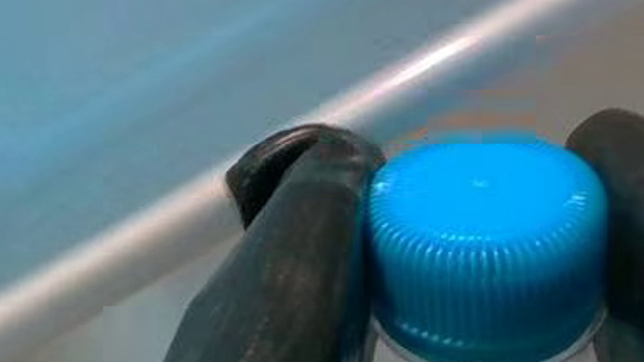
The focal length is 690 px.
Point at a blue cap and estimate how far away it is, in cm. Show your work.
Location: (489, 230)
Opposite edges: (370, 257), (603, 249)
Apparent size = sqrt((603 - 370)^2 + (257 - 249)^2) = 233 px
True size ≈ 2.6 cm
Distance = focal length * true size / apparent size = 690 * 2.6 / 233 = 7.7 cm
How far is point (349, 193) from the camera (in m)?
0.077
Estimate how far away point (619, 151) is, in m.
0.085
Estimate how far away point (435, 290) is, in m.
0.074
